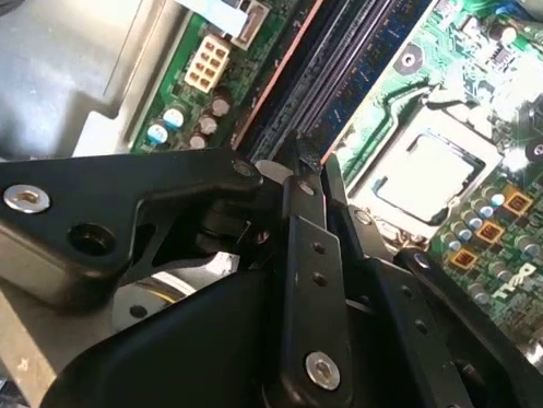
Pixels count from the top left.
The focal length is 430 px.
1. I need the actual distance from the point at 354,284 to the point at 210,330, not the on-screen one.
(1) 4.5 inches
(2) 7.3 inches
(3) 1.7 inches
(4) 2.8 inches
(3)
2. I need the actual distance from the point at 205,319 to the point at 300,11, not the on-screen one.
(1) 0.6 inches
(2) 1.2 inches
(3) 4.6 inches
(4) 2.4 inches
(3)
3. I need the actual distance from the point at 367,76 to the point at 326,333, not the on-screen one.
(1) 4.3 inches
(2) 7.9 inches
(1)
4. Pick the farther one: the point at 300,11 or the point at 210,330.
(1) the point at 210,330
(2) the point at 300,11
(2)
5. How far is the point at 473,44 from where the picture was taken?
(1) 3.5 inches
(2) 11.7 inches
(3) 6.4 inches
(4) 1.9 inches
(3)
6. Measured from the camera, is the point at 326,333 farther than the point at 354,284?
(1) Yes
(2) No
(2)
7. How far is the point at 367,76 from where the picture was taken?
(1) 9.4 inches
(2) 6.0 inches
(2)
